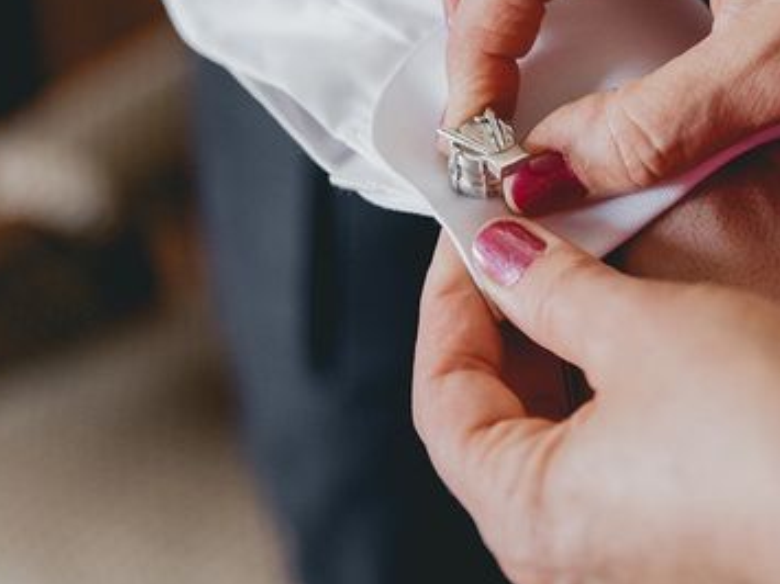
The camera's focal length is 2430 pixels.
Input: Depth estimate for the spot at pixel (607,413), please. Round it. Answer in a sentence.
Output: The camera is 44 cm from the spot at pixel (607,413).
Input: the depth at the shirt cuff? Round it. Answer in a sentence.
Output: Its depth is about 52 cm.
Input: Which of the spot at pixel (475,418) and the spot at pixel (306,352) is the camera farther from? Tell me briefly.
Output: Looks like the spot at pixel (306,352).
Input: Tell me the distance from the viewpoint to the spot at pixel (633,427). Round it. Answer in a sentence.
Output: Its depth is about 43 cm.
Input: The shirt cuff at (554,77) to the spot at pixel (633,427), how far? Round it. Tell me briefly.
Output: roughly 11 cm
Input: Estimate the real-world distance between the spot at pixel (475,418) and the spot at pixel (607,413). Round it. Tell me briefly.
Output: Around 4 cm, point to point.
